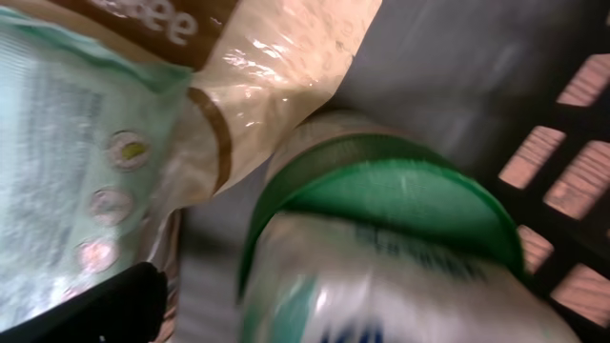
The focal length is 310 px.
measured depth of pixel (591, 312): 0.09 m.
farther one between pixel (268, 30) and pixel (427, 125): Pixel (427, 125).
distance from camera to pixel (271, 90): 0.11 m.
